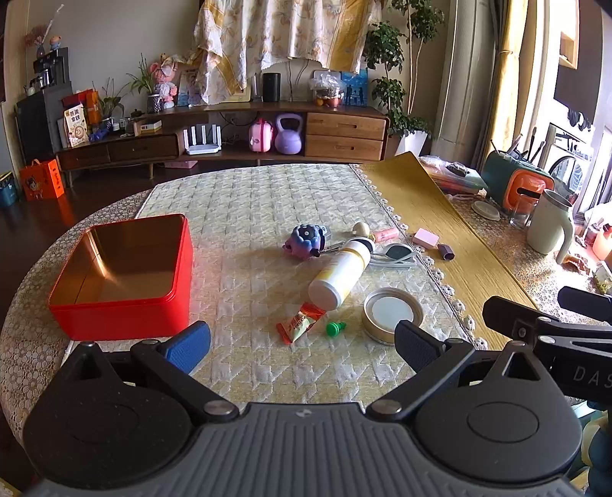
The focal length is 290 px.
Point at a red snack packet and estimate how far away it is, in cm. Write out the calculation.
Location: (290, 330)
Edge pixels: (280, 336), (318, 308)
Span in pixels = √((318 − 280)² + (336 − 308)²) = 47 px
Real span ≈ 5.4 cm
Distance = focal length × real span / span in pixels = 290 × 5.4 / 47 = 33.3 cm
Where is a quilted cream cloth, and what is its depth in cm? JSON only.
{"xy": [247, 287], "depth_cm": 37.9}
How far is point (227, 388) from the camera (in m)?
0.260
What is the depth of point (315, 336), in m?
0.319
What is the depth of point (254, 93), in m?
1.736
